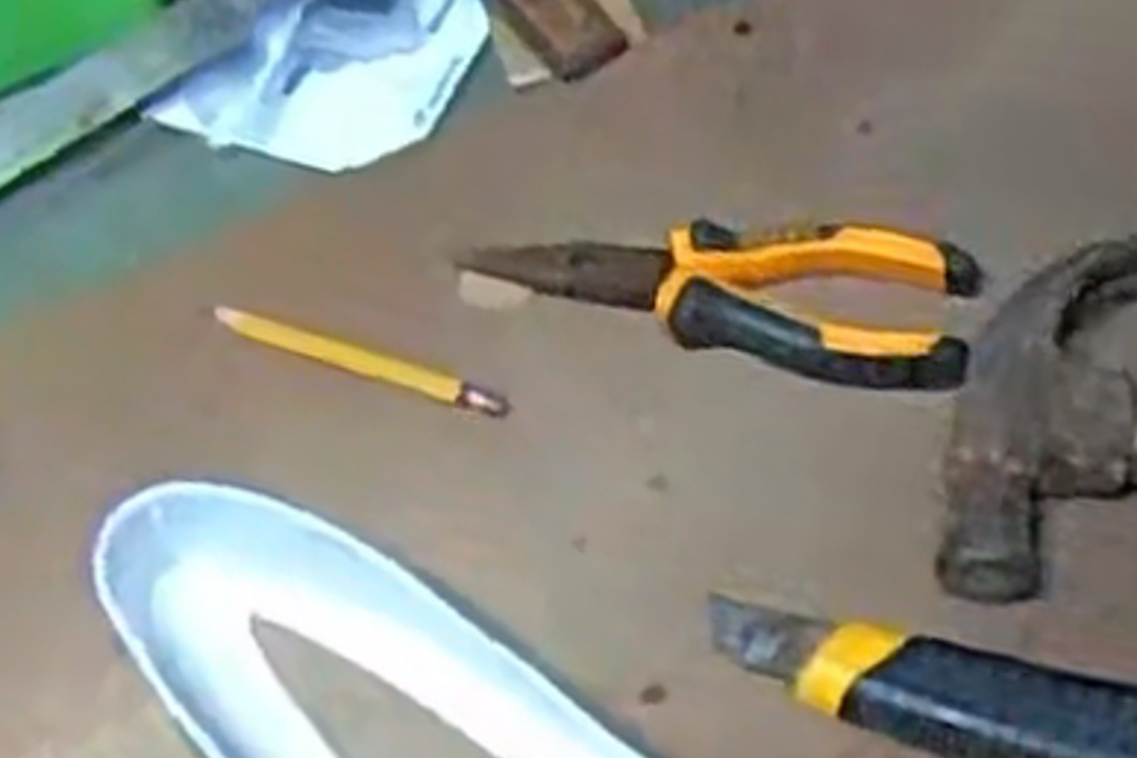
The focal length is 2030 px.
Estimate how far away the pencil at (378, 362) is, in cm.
62.2
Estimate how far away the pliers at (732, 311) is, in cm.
63.8
